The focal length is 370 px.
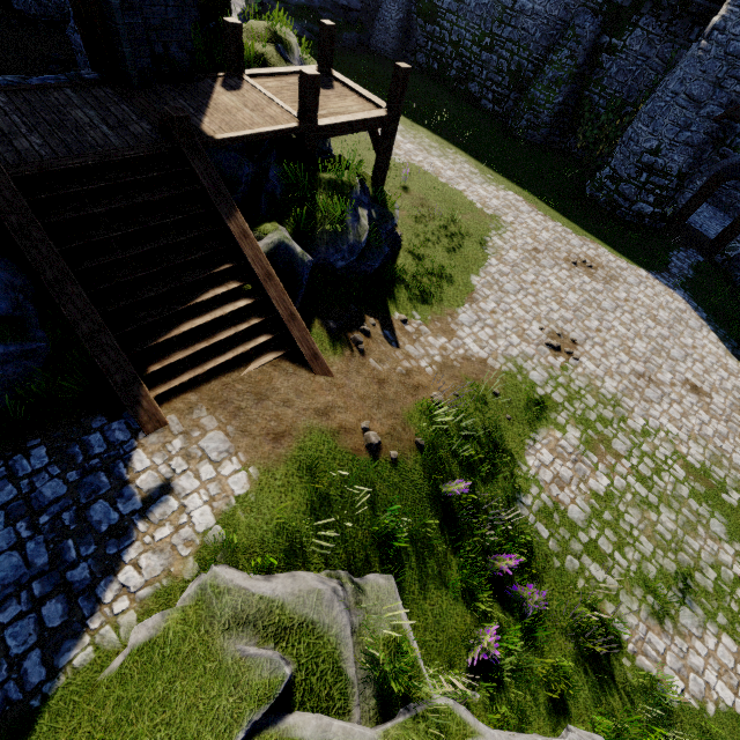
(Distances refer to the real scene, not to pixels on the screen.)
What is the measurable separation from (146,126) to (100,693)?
8.95 meters

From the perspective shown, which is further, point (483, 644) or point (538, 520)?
point (538, 520)

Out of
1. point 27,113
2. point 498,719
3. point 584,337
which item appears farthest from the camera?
point 584,337

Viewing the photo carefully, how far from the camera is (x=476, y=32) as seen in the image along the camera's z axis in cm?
2377

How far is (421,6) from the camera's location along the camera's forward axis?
25359 mm

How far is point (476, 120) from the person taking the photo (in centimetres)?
2295

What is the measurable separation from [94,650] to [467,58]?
33.2 meters

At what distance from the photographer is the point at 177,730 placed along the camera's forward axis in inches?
145

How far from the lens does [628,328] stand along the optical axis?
13281 millimetres

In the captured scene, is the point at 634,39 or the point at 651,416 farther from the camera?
the point at 634,39

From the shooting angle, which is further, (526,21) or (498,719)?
(526,21)

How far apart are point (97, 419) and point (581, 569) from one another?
9748mm

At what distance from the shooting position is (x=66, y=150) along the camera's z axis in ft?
20.5

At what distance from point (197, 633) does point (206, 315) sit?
4.85 metres

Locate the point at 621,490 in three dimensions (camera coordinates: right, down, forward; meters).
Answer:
(6.30, 3.03, 9.27)

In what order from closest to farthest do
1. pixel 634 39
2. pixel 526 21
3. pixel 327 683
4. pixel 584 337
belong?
pixel 327 683 → pixel 584 337 → pixel 634 39 → pixel 526 21

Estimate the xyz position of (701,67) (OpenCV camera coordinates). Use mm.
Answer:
(13681, -12488, 15281)

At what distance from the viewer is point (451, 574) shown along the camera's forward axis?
718cm

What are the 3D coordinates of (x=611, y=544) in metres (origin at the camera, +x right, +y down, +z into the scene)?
(5.47, 3.95, 8.39)

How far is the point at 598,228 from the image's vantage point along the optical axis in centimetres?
1795

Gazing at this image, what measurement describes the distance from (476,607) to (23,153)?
1113 centimetres

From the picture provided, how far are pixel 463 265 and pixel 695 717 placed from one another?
12488 millimetres

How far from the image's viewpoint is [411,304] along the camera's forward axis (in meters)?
11.6
